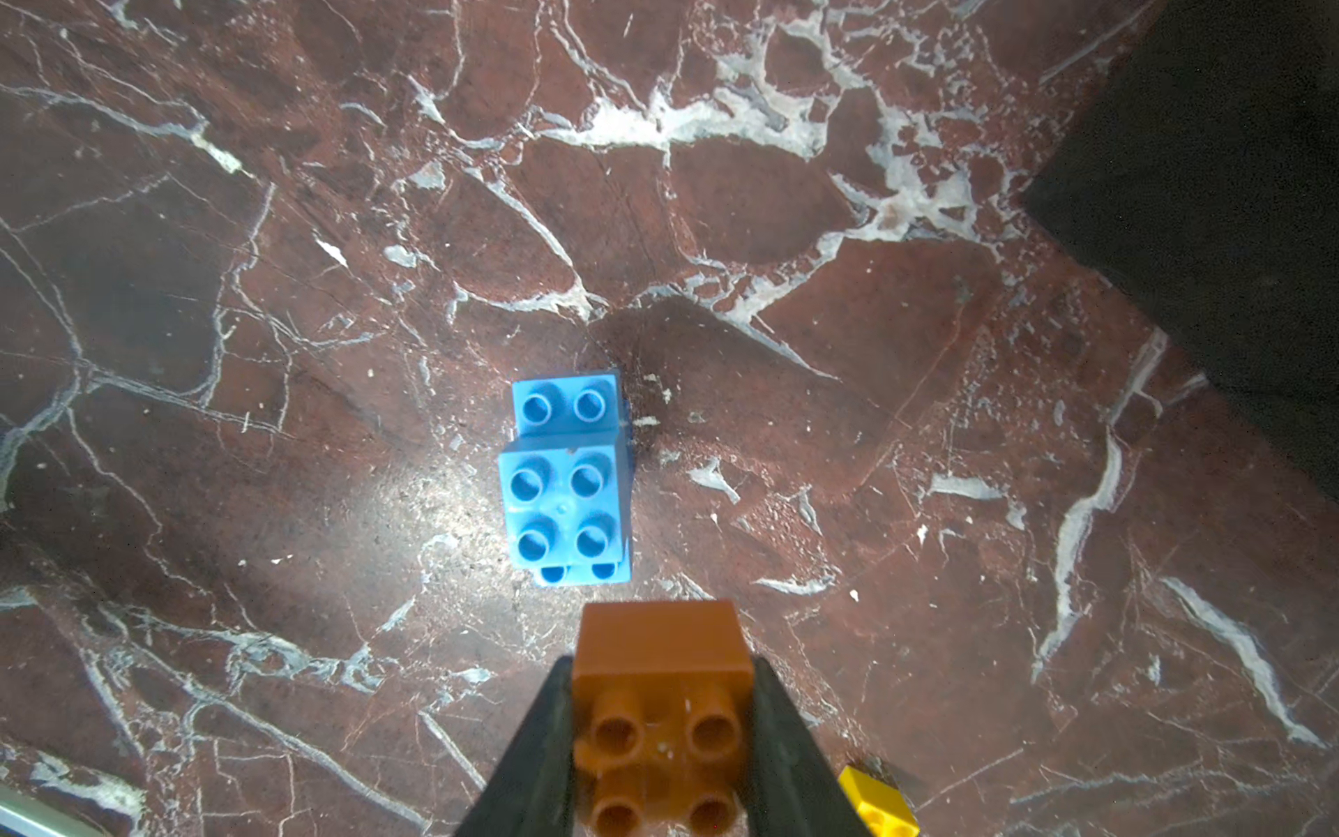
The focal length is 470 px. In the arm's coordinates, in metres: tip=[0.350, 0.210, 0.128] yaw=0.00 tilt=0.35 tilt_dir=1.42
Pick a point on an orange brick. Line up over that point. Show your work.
Orange brick: pixel (662, 646)
Where the gripper would land: (661, 679)
Error right in the image ≈ 0.000 m
Error up in the image ≈ 0.013 m
Image right, in the arm's axes = (cos(yaw), sin(yaw)) = (cos(0.00), sin(0.00)) = (1.000, 0.000)
Image up, in the arm's axes = (-sin(yaw), cos(yaw)) = (0.000, 1.000)
Move = error right × image right + error up × image up = 0.000 × (1.000, 0.000) + 0.013 × (0.000, 1.000) = (0.000, 0.013) m
Target = tip + move = (0.350, 0.210) + (0.000, 0.013) = (0.350, 0.223) m
Distance to move = √(0.000² + 0.013²) = 0.013 m
Already lined up (within 0.02 m)? 0.013 < 0.02, so yes
